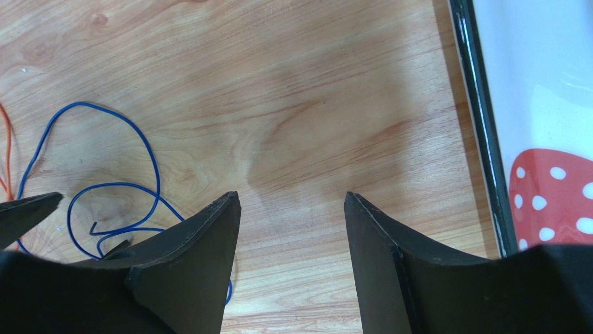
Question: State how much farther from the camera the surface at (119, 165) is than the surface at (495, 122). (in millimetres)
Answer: Just about 68 millimetres.

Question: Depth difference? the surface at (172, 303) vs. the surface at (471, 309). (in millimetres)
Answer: by 21 millimetres

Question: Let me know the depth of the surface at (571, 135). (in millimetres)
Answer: Somewhere near 119 millimetres.

